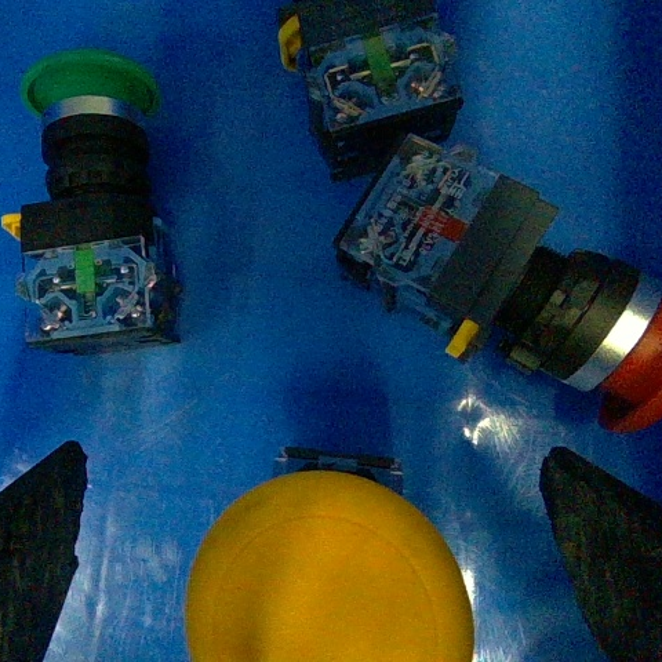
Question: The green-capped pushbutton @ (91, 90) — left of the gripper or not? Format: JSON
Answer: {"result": true}

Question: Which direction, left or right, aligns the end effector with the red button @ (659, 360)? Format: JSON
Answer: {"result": "right"}

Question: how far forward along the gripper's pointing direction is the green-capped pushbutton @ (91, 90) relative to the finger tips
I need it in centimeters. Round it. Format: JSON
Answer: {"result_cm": 8}

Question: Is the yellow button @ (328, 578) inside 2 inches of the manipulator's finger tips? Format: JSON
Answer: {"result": true}

